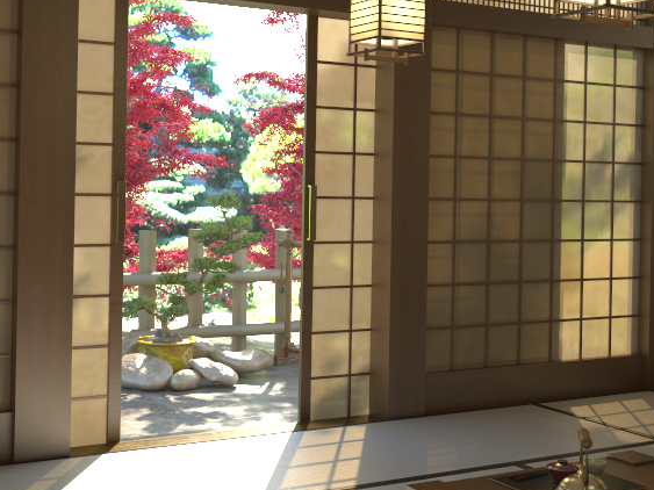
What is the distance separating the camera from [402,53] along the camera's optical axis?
224 inches

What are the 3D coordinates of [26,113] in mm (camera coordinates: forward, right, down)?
(4647, -1373, -601)

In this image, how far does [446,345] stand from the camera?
6.07 m

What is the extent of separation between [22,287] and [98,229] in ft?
1.73

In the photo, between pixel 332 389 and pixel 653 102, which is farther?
pixel 653 102

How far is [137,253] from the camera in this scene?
28.8 feet

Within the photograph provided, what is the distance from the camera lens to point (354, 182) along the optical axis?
581cm

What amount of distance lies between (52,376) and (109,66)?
5.00ft

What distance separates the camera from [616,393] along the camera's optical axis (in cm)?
672

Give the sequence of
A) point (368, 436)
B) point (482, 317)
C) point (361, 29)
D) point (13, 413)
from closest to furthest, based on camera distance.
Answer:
point (361, 29)
point (13, 413)
point (368, 436)
point (482, 317)

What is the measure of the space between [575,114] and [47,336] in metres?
3.57

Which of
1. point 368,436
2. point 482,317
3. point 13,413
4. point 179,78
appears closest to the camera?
point 13,413

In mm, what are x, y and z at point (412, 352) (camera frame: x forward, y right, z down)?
(5837, 481, 600)

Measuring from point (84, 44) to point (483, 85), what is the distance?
7.90 feet

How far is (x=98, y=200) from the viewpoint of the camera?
16.6 feet

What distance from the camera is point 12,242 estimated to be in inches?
187

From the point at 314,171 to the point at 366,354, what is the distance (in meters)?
1.10

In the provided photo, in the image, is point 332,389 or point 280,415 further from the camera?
point 280,415

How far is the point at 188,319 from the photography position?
819cm

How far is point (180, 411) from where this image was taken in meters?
6.34

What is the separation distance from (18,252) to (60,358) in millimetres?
536

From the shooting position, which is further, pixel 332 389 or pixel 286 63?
pixel 286 63

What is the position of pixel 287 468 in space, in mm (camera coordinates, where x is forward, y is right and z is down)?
(4742, -180, 1012)
